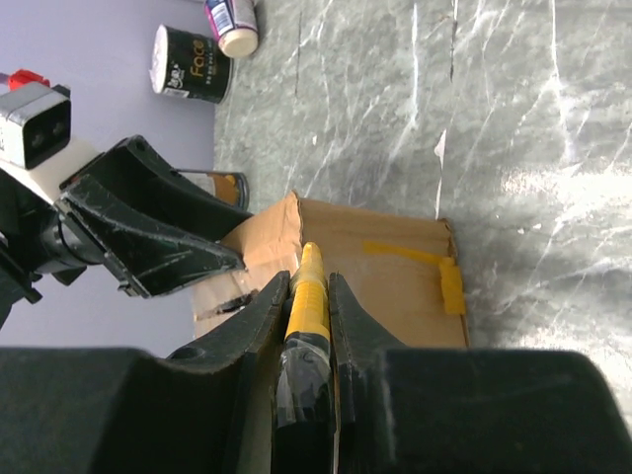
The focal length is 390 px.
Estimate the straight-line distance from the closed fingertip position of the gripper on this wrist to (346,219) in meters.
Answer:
0.10

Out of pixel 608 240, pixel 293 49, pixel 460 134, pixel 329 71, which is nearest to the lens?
pixel 608 240

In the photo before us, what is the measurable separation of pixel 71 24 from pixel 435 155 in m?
0.62

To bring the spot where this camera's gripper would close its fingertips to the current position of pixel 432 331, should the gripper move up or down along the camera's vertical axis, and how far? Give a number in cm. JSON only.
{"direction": "down", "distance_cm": 4.6}

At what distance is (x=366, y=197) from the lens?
0.38 meters

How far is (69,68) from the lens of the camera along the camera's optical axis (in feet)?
1.97

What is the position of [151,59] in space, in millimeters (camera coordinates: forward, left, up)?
(659, 295, 300)

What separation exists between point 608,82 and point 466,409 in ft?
0.83

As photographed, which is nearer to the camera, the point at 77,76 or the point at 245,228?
the point at 245,228

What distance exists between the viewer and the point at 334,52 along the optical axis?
0.41m

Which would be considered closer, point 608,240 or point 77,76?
point 608,240

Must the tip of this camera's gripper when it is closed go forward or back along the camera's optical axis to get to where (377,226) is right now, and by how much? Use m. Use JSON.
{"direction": "forward", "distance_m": 0.106}

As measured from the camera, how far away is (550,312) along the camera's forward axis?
9.51 inches

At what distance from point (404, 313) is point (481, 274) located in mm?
74

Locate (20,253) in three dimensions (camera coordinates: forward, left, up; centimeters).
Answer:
(31.6, 25.0, -1.5)

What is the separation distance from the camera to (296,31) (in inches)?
18.47

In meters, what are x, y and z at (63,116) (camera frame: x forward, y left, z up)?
(0.255, 0.173, 0.079)

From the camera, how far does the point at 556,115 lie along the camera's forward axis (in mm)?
235

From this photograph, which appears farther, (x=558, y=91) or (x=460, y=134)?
(x=460, y=134)

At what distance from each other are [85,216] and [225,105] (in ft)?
1.47

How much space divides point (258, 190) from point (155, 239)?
11.74 inches

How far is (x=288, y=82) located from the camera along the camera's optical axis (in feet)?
1.59

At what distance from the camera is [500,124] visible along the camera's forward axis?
26.4 cm

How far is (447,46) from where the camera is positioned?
0.30m

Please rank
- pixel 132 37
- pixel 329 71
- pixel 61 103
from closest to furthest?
pixel 61 103 → pixel 329 71 → pixel 132 37

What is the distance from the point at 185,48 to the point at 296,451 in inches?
24.99

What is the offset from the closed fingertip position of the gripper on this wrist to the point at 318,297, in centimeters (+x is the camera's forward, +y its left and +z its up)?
(-3.3, -0.4, 0.0)
